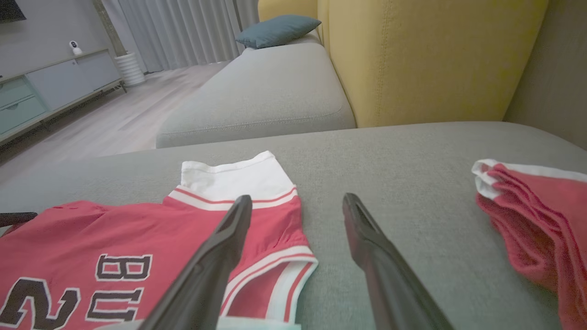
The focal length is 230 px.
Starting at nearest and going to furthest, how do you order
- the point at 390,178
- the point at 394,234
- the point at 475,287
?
the point at 475,287, the point at 394,234, the point at 390,178

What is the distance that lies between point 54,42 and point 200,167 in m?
3.23

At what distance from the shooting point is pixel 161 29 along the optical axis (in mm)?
3175

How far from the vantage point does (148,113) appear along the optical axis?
1.87 meters

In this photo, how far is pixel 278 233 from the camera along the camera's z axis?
0.688 feet

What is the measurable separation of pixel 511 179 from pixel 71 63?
3.09 m

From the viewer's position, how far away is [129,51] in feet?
10.28

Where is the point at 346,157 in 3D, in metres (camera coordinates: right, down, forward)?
(0.073, -0.035, 0.312)

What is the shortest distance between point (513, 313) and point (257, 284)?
182 mm

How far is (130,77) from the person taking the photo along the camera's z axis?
2.79 m

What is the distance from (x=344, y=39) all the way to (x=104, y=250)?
79.5 centimetres

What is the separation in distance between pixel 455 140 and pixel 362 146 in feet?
0.44

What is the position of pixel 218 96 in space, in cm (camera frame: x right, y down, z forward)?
(-23.2, -26.6, 68.7)

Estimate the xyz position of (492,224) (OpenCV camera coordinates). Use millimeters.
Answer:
(181, 38, 200)

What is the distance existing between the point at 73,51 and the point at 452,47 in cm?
343.4

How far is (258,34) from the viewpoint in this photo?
1.44 m

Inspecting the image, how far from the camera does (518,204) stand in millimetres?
157

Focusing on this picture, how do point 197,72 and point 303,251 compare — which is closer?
point 303,251

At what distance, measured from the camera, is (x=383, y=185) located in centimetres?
25.6

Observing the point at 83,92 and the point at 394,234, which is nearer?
the point at 394,234

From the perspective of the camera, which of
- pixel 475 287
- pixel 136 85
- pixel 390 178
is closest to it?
pixel 475 287

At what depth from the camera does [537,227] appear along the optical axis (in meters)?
0.15

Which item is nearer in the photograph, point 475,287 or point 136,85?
point 475,287
